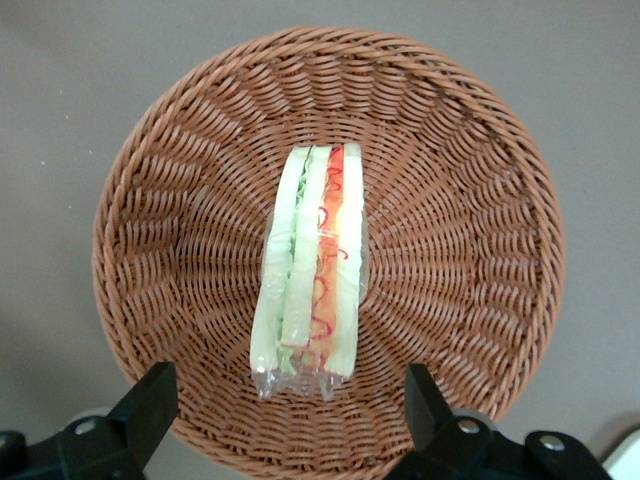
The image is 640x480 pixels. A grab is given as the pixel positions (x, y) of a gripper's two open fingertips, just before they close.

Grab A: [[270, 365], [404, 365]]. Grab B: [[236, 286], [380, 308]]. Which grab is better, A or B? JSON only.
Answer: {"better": "B", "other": "finger_hits_object"}

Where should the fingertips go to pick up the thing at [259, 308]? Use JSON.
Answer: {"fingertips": [[242, 296], [379, 296]]}

